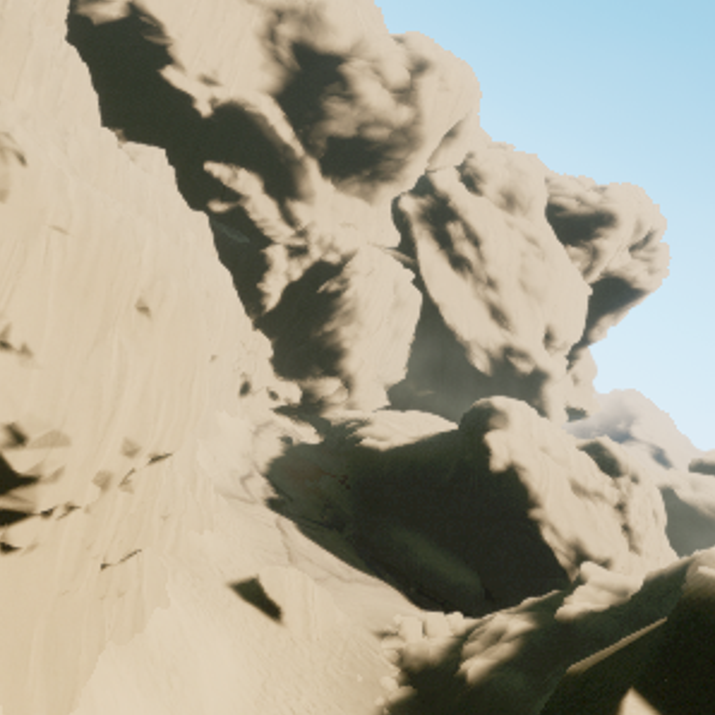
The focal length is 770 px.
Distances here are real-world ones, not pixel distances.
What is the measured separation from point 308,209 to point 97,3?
23.8 m

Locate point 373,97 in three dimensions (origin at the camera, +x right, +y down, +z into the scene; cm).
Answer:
(138, -2394, 6778)

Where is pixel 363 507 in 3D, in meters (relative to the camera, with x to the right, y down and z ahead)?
(0.29, 8.91, 48.65)

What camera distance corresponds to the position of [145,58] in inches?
2391

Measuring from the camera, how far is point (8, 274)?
621 inches

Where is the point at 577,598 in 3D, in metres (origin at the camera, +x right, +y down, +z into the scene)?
(8.48, 9.15, 31.54)

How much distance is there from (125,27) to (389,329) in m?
36.5

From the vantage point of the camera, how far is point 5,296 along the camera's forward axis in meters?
15.7

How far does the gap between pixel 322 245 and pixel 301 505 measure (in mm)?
25905

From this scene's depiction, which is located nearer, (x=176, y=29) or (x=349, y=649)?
(x=349, y=649)

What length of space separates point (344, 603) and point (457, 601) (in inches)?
371

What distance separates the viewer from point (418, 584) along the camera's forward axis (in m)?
43.4

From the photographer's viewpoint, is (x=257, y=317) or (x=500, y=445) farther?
(x=257, y=317)

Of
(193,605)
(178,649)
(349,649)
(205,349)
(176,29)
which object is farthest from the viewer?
(176,29)

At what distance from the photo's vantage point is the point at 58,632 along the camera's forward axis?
54.6ft

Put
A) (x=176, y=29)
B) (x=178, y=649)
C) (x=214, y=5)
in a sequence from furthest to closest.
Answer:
(x=214, y=5) → (x=176, y=29) → (x=178, y=649)

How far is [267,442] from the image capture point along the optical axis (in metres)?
56.3

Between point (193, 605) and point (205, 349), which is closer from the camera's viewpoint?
point (205, 349)

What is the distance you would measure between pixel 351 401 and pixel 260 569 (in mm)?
42065

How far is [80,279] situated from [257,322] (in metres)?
45.9

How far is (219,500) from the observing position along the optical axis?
124ft

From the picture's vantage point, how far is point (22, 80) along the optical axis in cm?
2276

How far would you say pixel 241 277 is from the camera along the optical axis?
63.5 m
